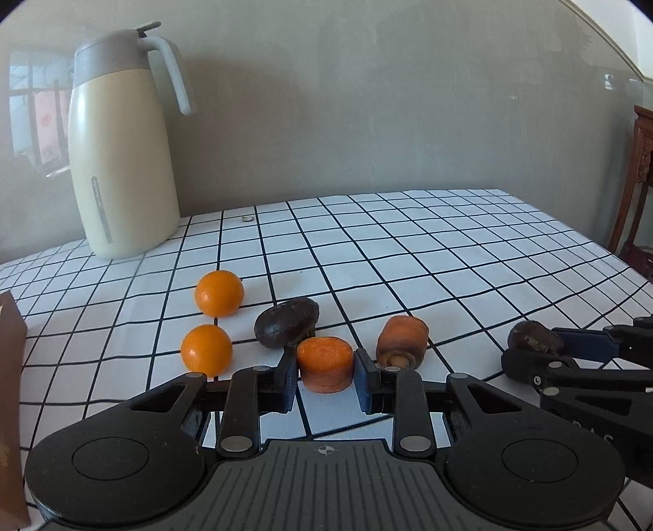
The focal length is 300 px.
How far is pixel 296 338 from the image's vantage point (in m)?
0.186

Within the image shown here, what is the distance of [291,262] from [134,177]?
202 millimetres

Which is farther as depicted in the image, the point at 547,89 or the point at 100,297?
the point at 547,89

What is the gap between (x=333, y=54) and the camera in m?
0.362

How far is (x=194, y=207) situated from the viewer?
427 millimetres

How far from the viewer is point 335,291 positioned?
25.3 centimetres

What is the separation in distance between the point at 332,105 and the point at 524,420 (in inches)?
18.07

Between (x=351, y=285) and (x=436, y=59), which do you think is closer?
(x=351, y=285)

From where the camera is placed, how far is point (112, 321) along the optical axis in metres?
0.215

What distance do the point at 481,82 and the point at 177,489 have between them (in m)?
0.649

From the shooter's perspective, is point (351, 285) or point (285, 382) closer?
point (285, 382)

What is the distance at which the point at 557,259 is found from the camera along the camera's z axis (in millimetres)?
298

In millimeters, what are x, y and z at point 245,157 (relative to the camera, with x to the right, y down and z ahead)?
(-118, -184, 412)

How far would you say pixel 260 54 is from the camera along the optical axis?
0.338 metres

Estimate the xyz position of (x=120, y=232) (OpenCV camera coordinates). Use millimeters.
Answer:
(-232, -56, 286)

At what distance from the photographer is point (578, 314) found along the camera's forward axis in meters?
0.212

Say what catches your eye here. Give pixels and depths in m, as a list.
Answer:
- checked tablecloth (449, 262): 0.292 m
- carrot chunk (325, 362): 0.136 m
- cream jug (120, 147): 0.248 m

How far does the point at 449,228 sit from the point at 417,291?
0.521 ft
